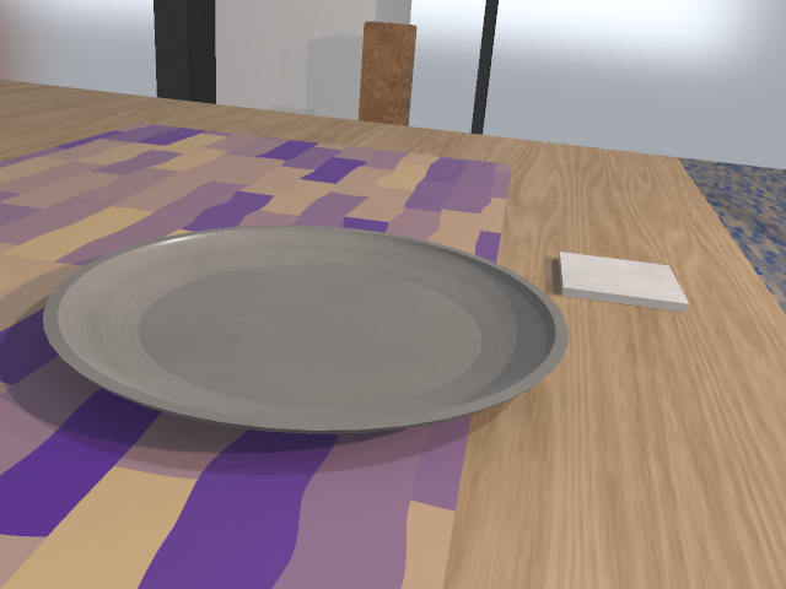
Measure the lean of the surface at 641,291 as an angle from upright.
89°
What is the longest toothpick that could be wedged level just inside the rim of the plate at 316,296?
17.4 cm
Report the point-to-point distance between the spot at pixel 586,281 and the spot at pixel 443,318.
8.7 cm
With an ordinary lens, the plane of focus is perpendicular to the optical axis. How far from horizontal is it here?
69°
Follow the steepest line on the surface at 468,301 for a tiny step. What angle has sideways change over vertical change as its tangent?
76°
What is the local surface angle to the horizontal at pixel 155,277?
16°
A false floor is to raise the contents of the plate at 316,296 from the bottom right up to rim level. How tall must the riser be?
1.0 cm
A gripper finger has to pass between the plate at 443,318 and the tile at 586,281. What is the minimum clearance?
2.8 cm
